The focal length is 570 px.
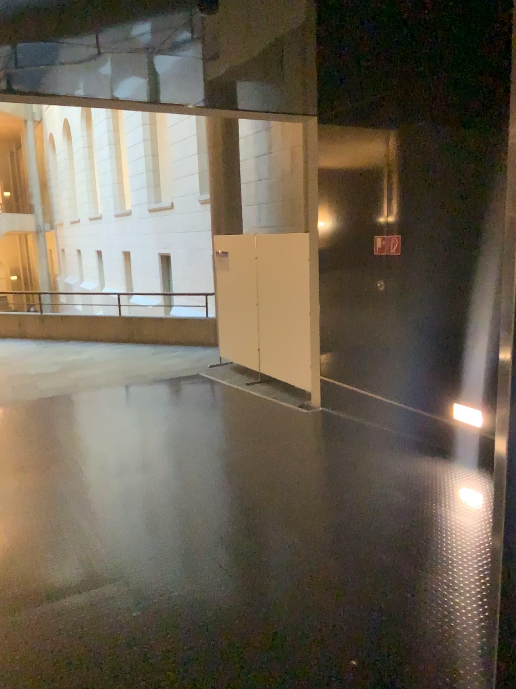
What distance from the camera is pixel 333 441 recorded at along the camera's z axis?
15.3 feet

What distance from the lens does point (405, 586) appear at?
2.58 meters

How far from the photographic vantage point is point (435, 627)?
7.57ft

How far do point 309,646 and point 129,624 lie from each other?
30.6 inches

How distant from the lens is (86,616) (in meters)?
2.52

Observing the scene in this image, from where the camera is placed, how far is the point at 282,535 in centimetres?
312

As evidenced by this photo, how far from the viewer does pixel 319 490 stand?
3715 mm

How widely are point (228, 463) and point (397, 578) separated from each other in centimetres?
185

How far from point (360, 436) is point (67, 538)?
8.15ft

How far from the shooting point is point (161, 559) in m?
2.98

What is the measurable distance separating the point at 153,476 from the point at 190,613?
1.68 m

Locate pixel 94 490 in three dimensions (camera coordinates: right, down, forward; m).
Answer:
(-1.11, 1.04, 3.89)

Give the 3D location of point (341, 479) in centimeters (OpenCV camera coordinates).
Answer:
(57, 96, 388)

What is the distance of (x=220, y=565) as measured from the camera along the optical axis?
113 inches

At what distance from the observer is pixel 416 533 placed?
303 cm

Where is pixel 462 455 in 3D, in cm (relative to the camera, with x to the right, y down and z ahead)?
(150, 86, 419)
